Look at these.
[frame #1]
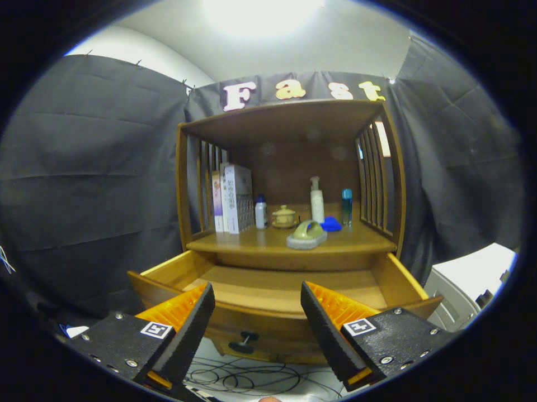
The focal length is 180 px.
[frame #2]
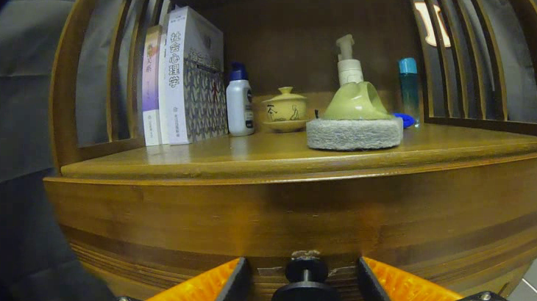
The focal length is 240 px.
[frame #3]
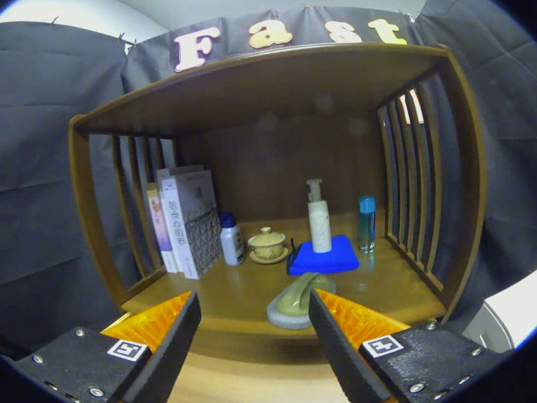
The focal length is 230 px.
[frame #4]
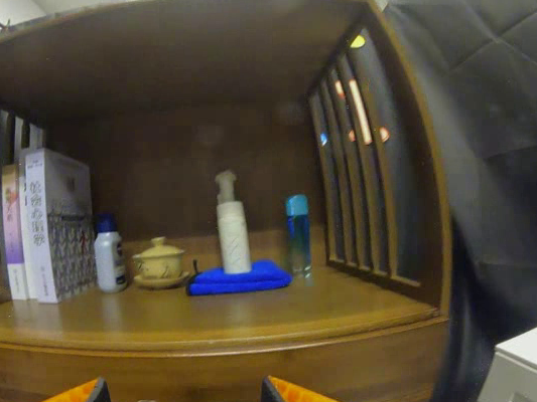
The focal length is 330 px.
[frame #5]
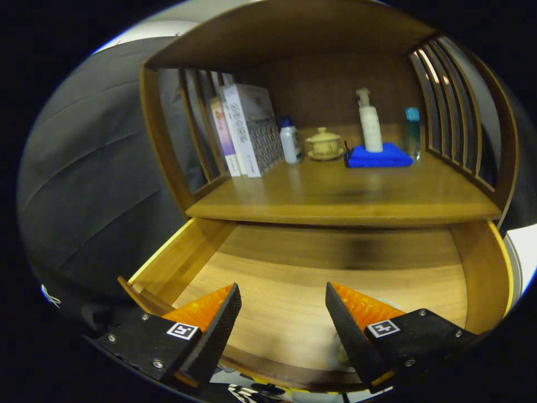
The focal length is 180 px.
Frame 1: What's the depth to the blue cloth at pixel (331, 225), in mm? 542 mm, roughly.
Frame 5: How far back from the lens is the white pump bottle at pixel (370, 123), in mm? Maybe 338 mm.
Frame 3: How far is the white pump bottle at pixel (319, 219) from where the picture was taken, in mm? Depth: 490 mm.
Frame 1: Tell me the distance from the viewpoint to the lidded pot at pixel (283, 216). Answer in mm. Somewhere near 616 mm.
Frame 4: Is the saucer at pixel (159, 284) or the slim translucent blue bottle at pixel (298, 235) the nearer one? Closer: the saucer
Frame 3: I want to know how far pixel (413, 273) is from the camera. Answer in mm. 344 mm, roughly.
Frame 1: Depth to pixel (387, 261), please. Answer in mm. The depth is 323 mm.
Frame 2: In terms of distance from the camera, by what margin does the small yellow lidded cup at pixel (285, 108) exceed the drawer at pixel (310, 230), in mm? 229 mm farther.
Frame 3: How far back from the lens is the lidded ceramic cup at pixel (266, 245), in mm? The depth is 474 mm.
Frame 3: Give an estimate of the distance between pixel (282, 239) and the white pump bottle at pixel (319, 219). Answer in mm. roughly 94 mm
